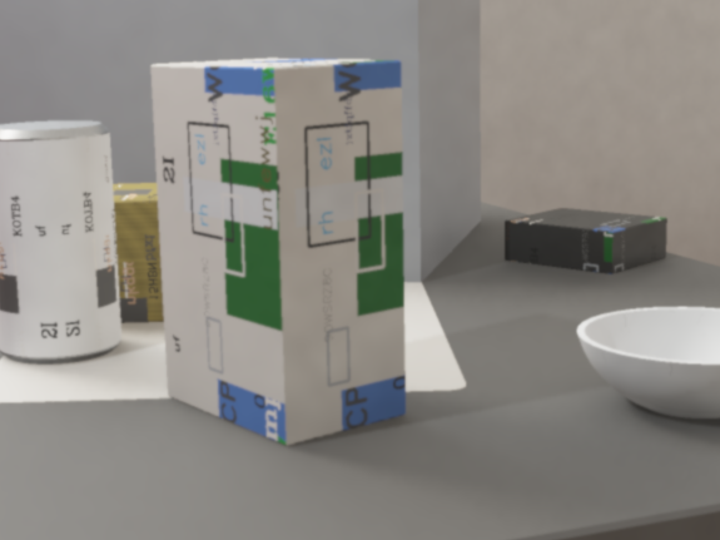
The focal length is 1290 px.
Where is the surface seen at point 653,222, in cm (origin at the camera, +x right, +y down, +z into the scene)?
(20.3, -3.3, 90.0)

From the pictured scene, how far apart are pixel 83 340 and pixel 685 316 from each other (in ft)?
0.994

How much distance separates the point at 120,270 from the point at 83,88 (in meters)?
0.192

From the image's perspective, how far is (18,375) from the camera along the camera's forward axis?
0.645 metres

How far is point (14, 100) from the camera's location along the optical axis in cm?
89.7

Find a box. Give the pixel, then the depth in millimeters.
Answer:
(586, 239), 875 millimeters

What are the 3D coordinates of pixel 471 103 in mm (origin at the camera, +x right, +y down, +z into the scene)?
(89, -133, 1034)

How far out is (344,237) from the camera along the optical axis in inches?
21.03

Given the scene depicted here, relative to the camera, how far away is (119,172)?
888 millimetres

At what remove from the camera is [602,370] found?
22.13 inches

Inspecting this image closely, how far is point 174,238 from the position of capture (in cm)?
57.8

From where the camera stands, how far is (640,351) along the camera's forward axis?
615mm

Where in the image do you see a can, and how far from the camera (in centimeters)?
(53, 241), 64.9 centimeters

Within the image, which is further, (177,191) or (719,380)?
(177,191)

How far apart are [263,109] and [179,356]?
138 mm

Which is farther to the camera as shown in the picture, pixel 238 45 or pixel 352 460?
pixel 238 45

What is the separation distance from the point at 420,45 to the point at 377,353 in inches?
12.91

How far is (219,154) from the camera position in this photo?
1.768 ft

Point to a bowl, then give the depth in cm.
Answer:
(698, 343), 61.8 cm
